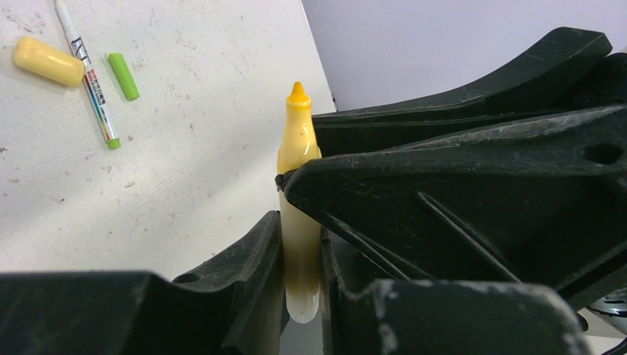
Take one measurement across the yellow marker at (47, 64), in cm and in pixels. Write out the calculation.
Real size ≈ 2.2 cm
Edge pixels: (43, 75), (55, 49)
Size in pixels = √((55 − 43)² + (75 − 49)²) = 29 px
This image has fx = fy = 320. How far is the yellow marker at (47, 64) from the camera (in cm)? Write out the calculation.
Distance from the camera = focal length × real size ÷ size in pixels = 320 × 2.2 ÷ 29 = 24.3 cm
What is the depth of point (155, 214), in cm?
31.8
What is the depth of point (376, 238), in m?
0.099
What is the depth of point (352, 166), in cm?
8.7
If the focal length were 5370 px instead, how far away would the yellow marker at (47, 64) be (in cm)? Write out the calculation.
Distance from the camera = focal length × real size ÷ size in pixels = 5370 × 2.2 ÷ 29 = 407.4 cm
